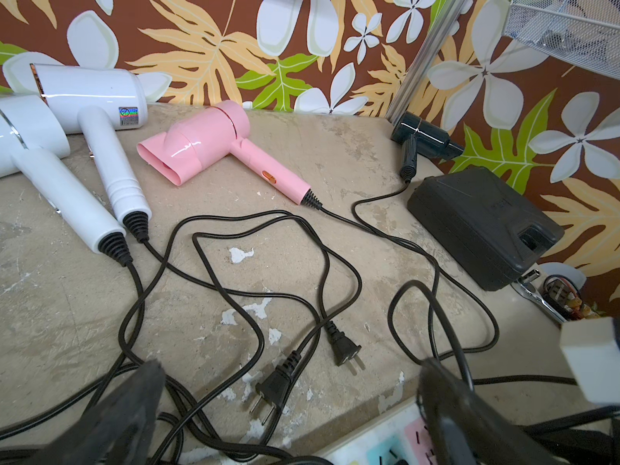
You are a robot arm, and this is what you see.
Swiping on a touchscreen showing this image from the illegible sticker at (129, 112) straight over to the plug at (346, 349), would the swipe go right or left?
Right.
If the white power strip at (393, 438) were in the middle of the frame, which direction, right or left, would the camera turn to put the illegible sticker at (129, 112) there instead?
Left.
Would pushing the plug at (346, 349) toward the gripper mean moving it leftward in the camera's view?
Yes.
